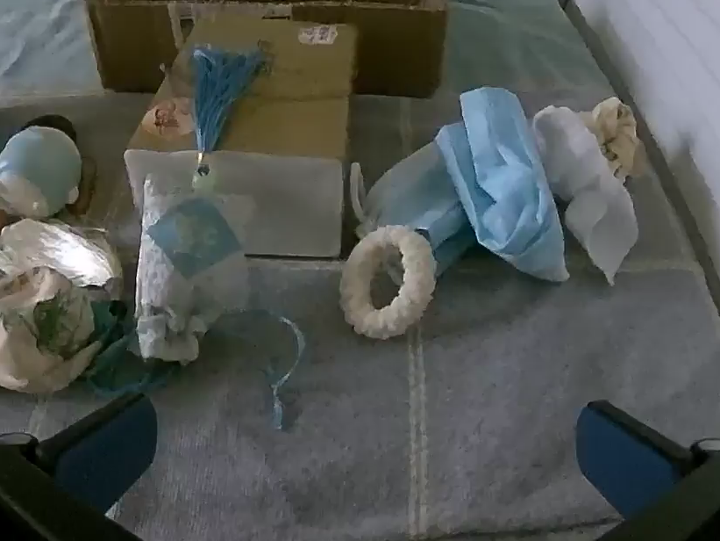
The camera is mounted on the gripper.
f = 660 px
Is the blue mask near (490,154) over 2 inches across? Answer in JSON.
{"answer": false}

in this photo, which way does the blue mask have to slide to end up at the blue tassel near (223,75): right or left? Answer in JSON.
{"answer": "left"}

